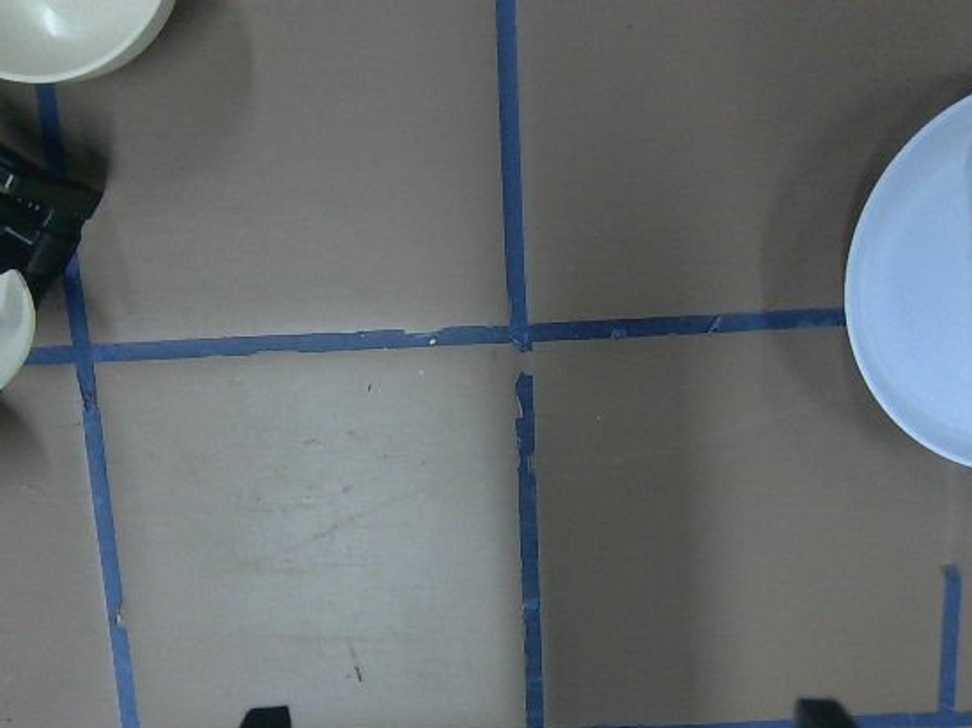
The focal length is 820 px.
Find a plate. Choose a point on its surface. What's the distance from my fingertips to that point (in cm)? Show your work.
Where the fingertips would meet: pixel (535, 723), depth: about 16.0 cm
Plate: pixel (941, 252), depth: about 43.1 cm
Forward = object depth - fingertip depth = 43.1 - 16.0 = 27.1 cm
Right of the fingertips: about 23.4 cm
Down from the fingertips: about -15.0 cm
Straight-line distance = sqrt(forward^2 + right^2 + down^2) = sqrt(27.1^2 + 23.4^2 + (-15.0)^2) = 38.8 cm
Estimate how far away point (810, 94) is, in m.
0.422
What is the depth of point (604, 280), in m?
0.441
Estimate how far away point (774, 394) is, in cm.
45.1
